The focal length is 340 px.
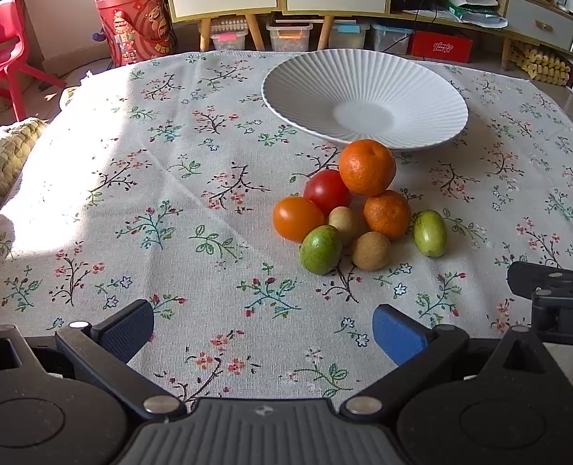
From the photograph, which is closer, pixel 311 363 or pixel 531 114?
pixel 311 363

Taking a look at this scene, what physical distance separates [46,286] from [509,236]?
0.383m

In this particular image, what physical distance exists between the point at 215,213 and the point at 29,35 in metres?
1.711

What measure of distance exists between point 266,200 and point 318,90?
16.5 cm

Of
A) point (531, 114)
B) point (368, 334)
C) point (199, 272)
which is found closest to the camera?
point (368, 334)

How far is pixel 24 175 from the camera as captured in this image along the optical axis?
290mm

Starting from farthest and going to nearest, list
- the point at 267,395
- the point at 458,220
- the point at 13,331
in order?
1. the point at 458,220
2. the point at 267,395
3. the point at 13,331

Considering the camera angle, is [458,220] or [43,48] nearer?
[458,220]

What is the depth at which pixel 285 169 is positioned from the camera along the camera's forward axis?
11.62 inches

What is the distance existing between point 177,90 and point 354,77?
0.217 metres

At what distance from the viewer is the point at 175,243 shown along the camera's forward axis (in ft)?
0.813

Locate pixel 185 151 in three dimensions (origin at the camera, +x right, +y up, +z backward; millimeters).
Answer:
(-96, 78, -312)

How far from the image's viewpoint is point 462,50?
1160 millimetres

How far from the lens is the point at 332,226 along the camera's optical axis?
22.2cm

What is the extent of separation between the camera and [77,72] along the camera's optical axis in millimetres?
1214

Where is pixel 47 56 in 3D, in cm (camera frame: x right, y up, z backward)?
(-115.2, 86.3, -120.3)

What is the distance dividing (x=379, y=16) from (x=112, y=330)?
1.306m

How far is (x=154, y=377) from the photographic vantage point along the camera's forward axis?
0.182 metres

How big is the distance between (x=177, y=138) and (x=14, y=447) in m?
0.325

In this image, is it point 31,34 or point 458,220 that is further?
point 31,34

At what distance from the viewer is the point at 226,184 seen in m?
0.281

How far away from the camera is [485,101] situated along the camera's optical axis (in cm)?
40.2

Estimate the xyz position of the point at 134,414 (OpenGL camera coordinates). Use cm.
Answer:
(-3.0, -3.7, -5.7)
